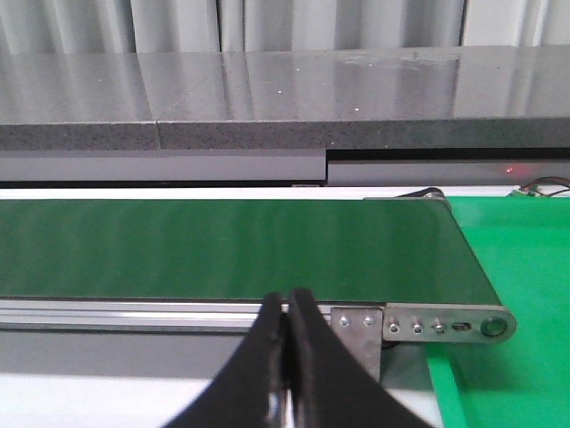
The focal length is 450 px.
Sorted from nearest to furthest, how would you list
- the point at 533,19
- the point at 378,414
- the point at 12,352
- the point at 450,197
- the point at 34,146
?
the point at 378,414
the point at 12,352
the point at 450,197
the point at 34,146
the point at 533,19

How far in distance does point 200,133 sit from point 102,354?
30.7 cm

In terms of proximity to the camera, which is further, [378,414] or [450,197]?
[450,197]

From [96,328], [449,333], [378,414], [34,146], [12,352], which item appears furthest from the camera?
[34,146]

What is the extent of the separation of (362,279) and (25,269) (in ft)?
0.810

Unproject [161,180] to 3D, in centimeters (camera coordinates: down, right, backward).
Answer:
(-4.7, -17.1, -62.5)

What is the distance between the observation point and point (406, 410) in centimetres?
6.6

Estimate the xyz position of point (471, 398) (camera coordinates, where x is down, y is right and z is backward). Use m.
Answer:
(0.122, 0.124, -0.304)

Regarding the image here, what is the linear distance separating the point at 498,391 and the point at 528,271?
15.9 centimetres

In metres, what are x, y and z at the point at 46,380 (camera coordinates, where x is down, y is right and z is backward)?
(0.121, -0.174, -0.333)

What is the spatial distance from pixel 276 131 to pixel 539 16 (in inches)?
32.27

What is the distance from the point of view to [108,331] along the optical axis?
372mm

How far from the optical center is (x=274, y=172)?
61.4 centimetres

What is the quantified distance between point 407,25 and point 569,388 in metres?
0.910

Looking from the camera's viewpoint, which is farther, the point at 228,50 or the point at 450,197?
the point at 228,50

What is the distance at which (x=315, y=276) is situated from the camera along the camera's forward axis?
318 mm

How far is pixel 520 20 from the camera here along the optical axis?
40.24 inches

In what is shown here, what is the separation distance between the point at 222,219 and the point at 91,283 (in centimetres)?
12.0

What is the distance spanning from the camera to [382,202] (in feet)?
1.360

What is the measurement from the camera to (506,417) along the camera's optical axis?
0.951 feet

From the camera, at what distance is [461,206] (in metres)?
0.494

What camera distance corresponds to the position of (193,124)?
568 millimetres
